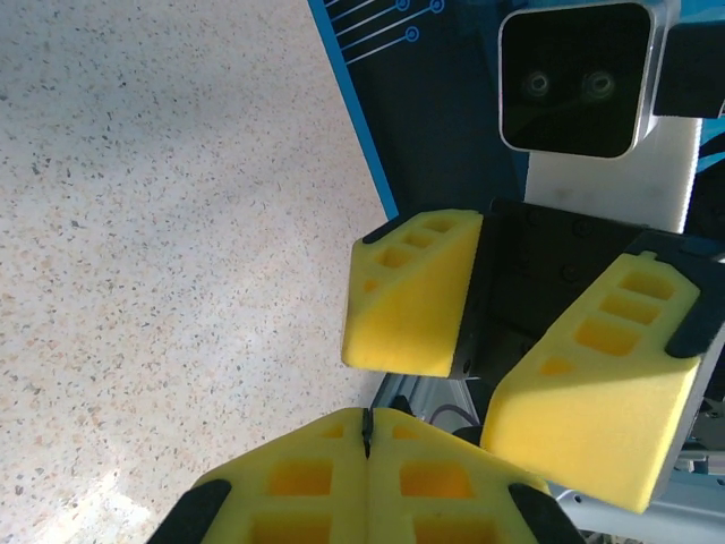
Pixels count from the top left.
Between the key @ (365, 433) and point (417, 329), the one more in the foreground is the key @ (365, 433).
Measured in 3D, the distance from point (638, 16) to point (242, 436) is 0.315 metres.
In this image, the depth of point (649, 49) is roughly 0.114 metres.
The distance from the camera to point (104, 367) comes out to 0.238 metres.
Compared with point (610, 20), point (242, 436) is farther from the lens by 0.198 metres.
Point (638, 16) is at a depth of 0.112 metres.
